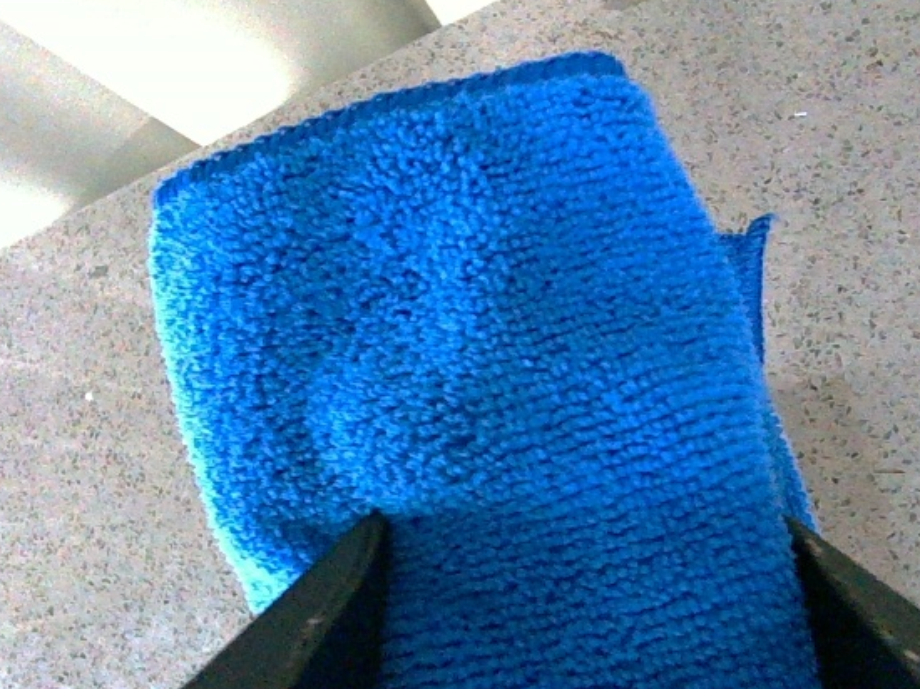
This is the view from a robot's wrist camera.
- The distance from the gripper fingertips to the towel near (479, 410) is what? Roughly is fine.
- About 3 cm straight-line.
